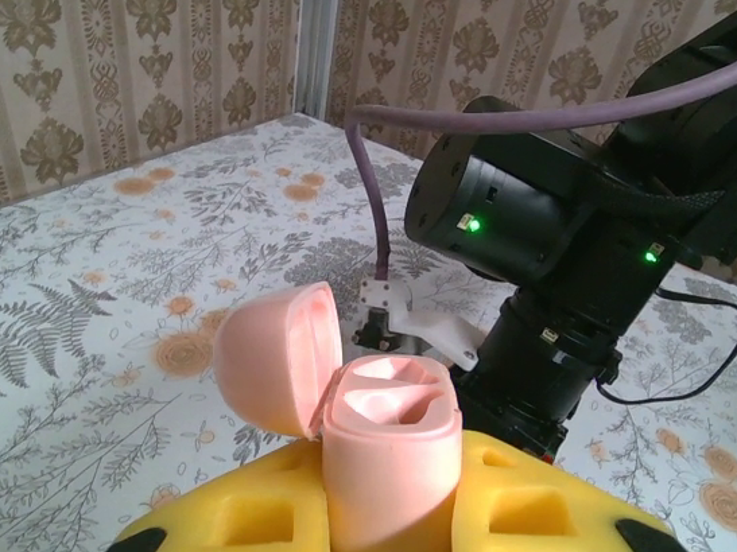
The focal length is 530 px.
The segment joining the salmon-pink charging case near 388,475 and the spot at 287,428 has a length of 1.6 cm.
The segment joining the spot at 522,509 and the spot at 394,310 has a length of 22.2 cm.
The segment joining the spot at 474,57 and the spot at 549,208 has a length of 57.5 cm.
